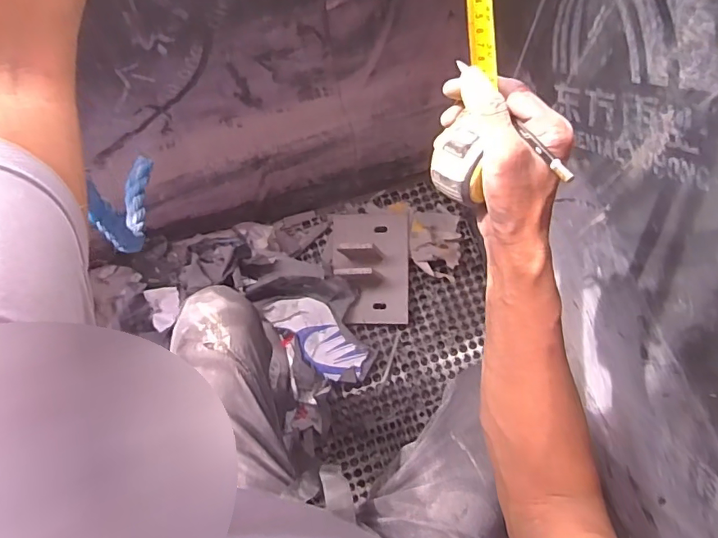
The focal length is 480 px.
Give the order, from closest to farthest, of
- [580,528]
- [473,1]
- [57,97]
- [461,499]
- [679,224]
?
[57,97] < [473,1] < [580,528] < [679,224] < [461,499]

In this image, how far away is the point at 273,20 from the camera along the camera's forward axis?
29.82 inches

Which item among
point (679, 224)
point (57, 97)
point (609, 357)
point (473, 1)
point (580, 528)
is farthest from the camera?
point (609, 357)

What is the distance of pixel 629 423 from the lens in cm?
73.2

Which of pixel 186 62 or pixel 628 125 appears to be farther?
pixel 186 62

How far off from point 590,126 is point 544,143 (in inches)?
11.67

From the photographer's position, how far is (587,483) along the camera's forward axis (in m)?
0.392

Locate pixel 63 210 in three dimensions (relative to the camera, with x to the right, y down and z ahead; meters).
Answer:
(-0.129, -0.026, 0.215)

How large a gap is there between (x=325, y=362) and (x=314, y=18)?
66.8 centimetres

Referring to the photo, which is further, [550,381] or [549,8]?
[549,8]

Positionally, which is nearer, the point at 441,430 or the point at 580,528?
the point at 580,528

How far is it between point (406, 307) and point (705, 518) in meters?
0.632

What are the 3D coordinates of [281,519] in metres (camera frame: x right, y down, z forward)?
(-0.048, 0.156, 0.303)

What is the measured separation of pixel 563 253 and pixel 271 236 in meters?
0.630

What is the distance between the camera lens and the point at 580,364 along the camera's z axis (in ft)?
2.719

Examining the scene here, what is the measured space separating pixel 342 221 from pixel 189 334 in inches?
24.63

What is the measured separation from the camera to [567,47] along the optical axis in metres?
0.584

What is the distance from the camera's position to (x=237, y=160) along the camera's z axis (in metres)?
0.961

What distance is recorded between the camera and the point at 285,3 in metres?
0.739

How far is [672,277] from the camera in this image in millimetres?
528

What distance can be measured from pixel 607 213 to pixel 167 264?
87.6cm

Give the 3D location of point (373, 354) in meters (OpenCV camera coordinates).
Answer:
(0.034, 0.196, 1.106)

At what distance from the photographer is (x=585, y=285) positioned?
29.05 inches
